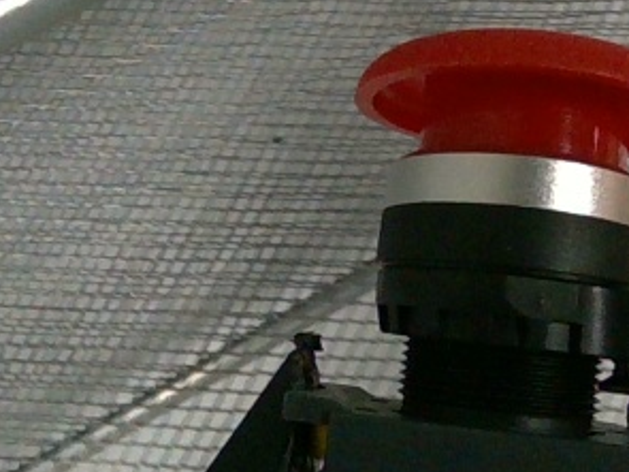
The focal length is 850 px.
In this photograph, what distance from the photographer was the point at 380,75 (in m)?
0.087

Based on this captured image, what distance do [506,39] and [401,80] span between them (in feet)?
0.041

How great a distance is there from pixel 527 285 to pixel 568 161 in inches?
0.49

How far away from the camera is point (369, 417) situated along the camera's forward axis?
80 millimetres

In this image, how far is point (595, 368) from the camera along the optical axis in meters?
0.081

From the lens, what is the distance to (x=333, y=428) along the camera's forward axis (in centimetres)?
8.1

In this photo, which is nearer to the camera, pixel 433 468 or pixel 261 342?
pixel 433 468

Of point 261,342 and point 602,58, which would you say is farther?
point 261,342

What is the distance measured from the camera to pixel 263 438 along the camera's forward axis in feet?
0.281

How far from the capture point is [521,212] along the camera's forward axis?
0.258 ft

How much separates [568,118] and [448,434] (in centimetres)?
3.2

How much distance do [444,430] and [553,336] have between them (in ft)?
0.043

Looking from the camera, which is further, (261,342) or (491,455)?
(261,342)

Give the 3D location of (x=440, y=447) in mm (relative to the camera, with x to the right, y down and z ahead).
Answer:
(11, 19, 77)

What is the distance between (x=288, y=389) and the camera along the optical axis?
93 mm

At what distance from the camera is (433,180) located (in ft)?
0.275

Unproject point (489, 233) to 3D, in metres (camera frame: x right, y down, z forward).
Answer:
(0.017, 0.000, 0.079)

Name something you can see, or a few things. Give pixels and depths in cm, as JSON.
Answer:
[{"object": "button", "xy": [527, 109], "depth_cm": 8.1}]
